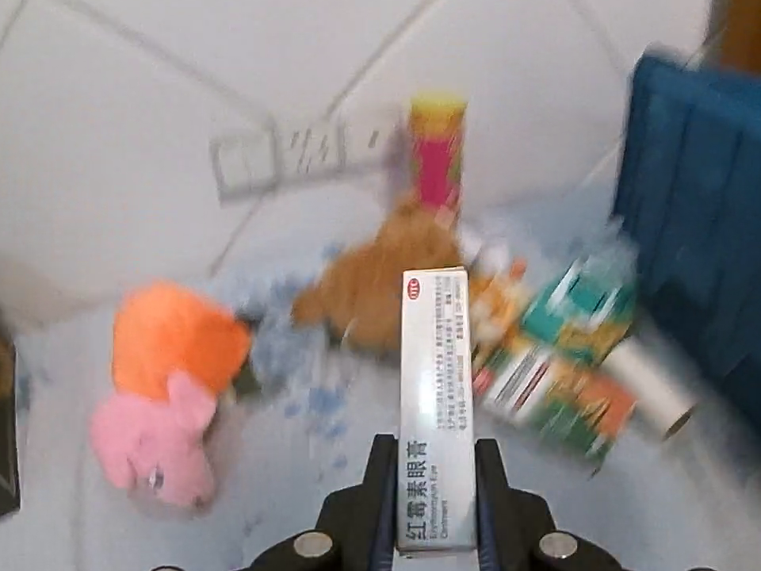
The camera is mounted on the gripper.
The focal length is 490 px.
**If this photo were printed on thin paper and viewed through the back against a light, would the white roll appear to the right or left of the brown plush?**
Left.

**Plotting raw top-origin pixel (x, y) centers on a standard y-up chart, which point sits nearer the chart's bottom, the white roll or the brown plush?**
The brown plush.

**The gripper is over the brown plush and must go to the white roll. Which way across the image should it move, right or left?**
Right.

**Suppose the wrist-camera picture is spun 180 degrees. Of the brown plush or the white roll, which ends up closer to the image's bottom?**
The brown plush.

